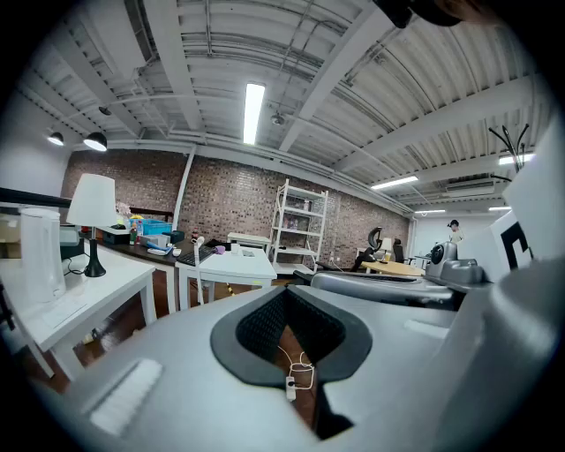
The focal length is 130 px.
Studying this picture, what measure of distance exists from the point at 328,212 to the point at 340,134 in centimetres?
201.1

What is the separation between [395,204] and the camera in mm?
4184

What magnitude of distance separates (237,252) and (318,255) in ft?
6.774

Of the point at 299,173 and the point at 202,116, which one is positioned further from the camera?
the point at 299,173

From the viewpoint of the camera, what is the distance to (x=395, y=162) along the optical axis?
2.512 metres

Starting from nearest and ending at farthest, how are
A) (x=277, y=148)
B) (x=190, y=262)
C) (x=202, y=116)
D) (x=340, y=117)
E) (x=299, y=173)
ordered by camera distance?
(x=190, y=262), (x=340, y=117), (x=202, y=116), (x=277, y=148), (x=299, y=173)

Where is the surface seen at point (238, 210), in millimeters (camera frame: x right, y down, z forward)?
(-1001, -249, 2897)

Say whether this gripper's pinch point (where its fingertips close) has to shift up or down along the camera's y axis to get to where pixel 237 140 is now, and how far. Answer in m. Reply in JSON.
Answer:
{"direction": "up", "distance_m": 1.661}

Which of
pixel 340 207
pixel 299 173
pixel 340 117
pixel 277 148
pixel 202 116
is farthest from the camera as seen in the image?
pixel 340 207

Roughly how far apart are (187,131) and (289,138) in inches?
79.55

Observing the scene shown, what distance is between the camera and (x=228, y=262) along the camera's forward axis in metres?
0.854

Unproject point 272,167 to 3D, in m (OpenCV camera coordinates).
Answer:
(-0.267, -1.324, 3.095)

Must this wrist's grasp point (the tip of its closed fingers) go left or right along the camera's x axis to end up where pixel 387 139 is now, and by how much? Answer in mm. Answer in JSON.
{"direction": "right", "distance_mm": 1854}

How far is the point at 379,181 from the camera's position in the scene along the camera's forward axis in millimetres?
3697

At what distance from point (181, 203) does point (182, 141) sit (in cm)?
144.5

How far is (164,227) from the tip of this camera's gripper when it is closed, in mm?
1502

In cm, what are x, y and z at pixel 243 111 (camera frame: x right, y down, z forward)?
(-72.7, -199.7, 195.1)

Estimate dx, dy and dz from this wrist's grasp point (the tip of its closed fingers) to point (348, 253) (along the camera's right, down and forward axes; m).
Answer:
(2.017, 0.955, 3.735)

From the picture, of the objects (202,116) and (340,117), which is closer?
(340,117)

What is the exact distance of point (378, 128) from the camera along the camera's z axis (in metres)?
1.746

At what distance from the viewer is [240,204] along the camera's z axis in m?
2.911

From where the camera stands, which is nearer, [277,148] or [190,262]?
[190,262]

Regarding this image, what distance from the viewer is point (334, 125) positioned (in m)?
2.023

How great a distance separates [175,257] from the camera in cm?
69.7

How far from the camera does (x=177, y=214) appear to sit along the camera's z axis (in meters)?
2.329

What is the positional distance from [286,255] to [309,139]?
2.720 m

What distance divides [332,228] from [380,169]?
2.129m
